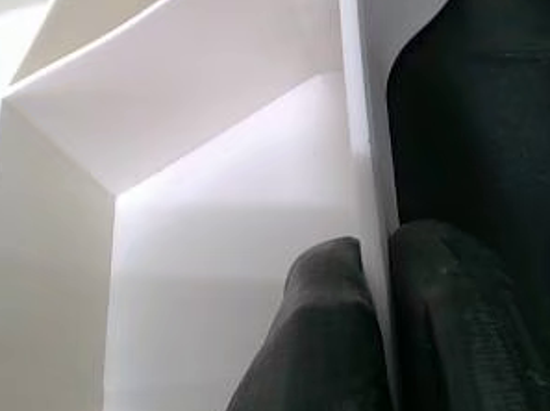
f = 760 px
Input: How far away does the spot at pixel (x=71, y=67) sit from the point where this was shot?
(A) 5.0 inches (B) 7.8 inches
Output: (A) 5.0 inches
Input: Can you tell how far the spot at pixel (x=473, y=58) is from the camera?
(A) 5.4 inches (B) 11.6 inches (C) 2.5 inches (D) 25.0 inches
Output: (A) 5.4 inches
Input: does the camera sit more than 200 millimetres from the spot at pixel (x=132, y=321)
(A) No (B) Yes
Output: (A) No
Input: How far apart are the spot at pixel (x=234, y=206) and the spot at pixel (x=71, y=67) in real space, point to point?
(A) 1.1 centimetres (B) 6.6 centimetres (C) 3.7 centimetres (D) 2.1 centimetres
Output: (C) 3.7 centimetres
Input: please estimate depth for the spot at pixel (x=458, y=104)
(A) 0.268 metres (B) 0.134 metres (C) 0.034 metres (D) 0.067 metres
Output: (B) 0.134 metres
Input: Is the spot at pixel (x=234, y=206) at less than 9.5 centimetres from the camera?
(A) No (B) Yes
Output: (A) No
